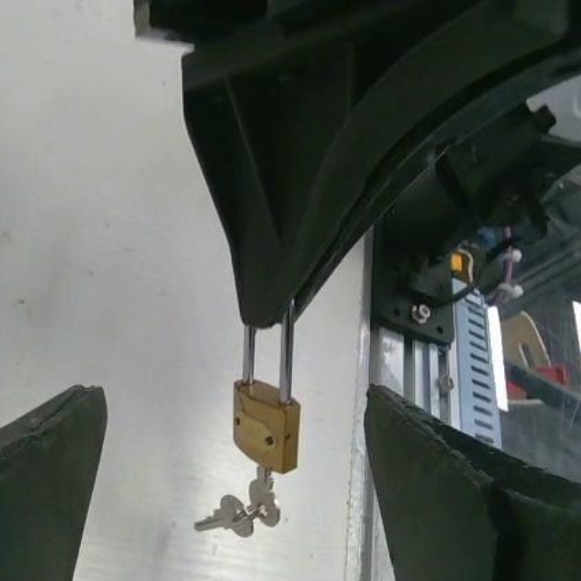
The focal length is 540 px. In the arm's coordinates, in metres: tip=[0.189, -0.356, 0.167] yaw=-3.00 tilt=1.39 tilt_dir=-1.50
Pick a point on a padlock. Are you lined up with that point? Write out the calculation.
Padlock: at (266, 410)
Going straight down, the gripper lands at: (123, 499)
Offset right in the image ≈ 0.026 m
Offset up in the image ≈ 0.011 m
Image right, in the arm's axes = (cos(yaw), sin(yaw)) = (cos(-3.00), sin(-3.00)) = (-0.990, -0.141)
Image up, in the arm's axes = (-sin(yaw), cos(yaw)) = (0.141, -0.990)
Move = offset right × image right + offset up × image up = 0.026 × (-0.990, -0.141) + 0.011 × (0.141, -0.990) = (-0.024, -0.015) m
Goal = tip + move = (0.189, -0.356) + (-0.024, -0.015) = (0.165, -0.371) m
Distance to move = √((-0.024)² + (-0.015)²) = 0.028 m
Lined up (within 0.02 m)? 0.028 ≥ 0.02, so no
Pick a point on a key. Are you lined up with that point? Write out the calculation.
Key: at (233, 518)
Going straight down, the gripper lands at: (123, 499)
Offset right in the image ≈ 0.035 m
Offset up in the image ≈ -0.016 m
Image right, in the arm's axes = (cos(yaw), sin(yaw)) = (cos(-3.00), sin(-3.00)) = (-0.990, -0.141)
Image up, in the arm's axes = (-sin(yaw), cos(yaw)) = (0.141, -0.990)
Move = offset right × image right + offset up × image up = 0.035 × (-0.990, -0.141) + (-0.016) × (0.141, -0.990) = (-0.037, 0.011) m
Goal = tip + move = (0.189, -0.356) + (-0.037, 0.011) = (0.152, -0.345) m
Distance to move = √((-0.037)² + 0.011²) = 0.039 m
Lined up (within 0.02 m)? 0.039 ≥ 0.02, so no
